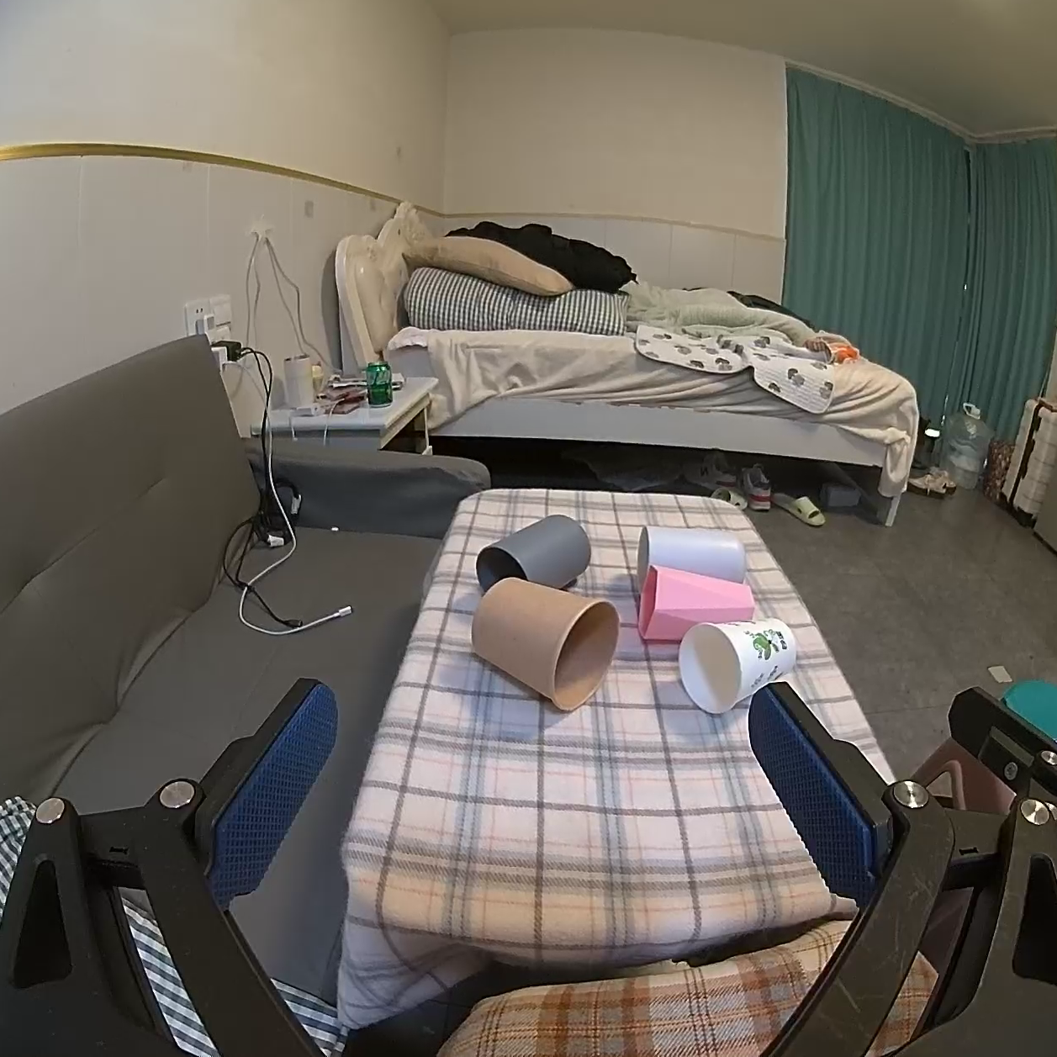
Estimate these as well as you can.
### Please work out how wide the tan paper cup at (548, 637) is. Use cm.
7.5 centimeters

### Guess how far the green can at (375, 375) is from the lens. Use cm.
122.8 centimeters

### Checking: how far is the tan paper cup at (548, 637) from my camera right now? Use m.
0.355 meters

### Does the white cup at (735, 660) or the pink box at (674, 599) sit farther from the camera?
The pink box

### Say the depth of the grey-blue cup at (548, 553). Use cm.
49.0 centimeters

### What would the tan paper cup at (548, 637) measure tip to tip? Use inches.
4.6 inches

